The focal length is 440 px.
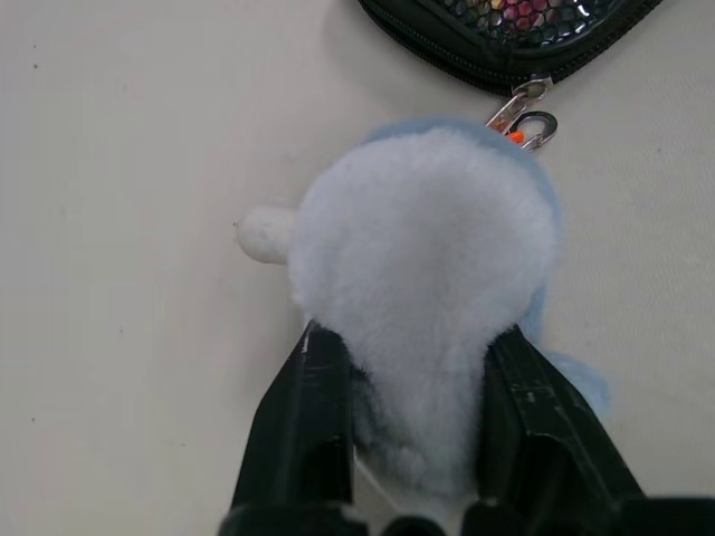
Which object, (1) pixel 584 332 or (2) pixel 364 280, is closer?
(2) pixel 364 280

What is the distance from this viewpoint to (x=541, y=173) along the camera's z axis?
3.42 inches

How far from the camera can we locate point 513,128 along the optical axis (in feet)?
0.414

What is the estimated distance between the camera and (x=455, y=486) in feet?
0.244

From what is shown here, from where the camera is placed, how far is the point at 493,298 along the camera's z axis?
0.072m

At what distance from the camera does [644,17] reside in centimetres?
12.1

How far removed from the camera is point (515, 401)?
0.065 m

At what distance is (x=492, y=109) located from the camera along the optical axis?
122 millimetres

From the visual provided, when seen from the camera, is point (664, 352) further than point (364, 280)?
Yes

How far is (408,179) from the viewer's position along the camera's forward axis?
73 mm

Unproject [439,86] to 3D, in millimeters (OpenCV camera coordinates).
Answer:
(24, -55, 130)

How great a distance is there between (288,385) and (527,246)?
44mm

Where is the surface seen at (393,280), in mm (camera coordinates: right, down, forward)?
(6, 2, 73)

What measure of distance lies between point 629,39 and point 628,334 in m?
0.084

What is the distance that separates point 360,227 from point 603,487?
51mm

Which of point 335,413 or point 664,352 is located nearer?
point 335,413

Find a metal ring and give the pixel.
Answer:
[549,124]
